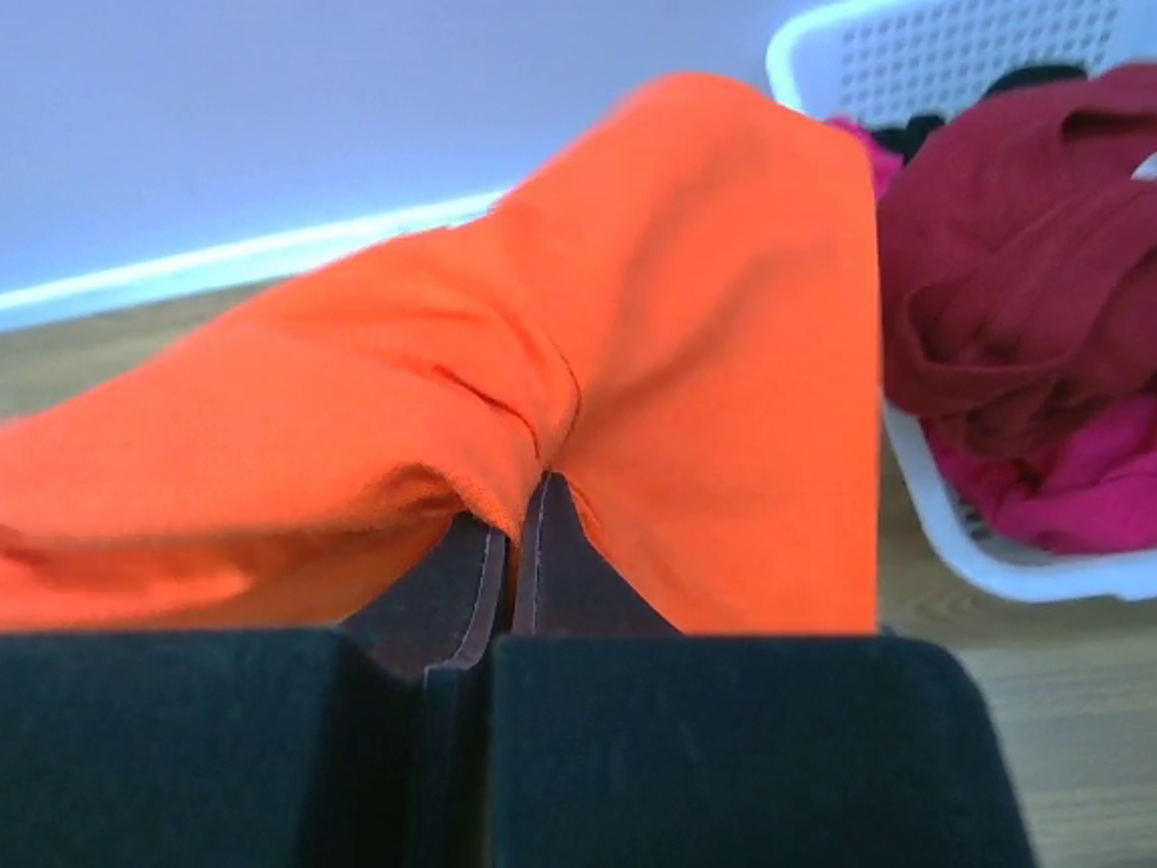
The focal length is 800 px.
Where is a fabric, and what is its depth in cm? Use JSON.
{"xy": [1038, 263], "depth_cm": 25.6}
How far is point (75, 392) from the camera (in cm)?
59.9
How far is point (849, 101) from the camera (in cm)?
49.2
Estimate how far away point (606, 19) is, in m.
0.47
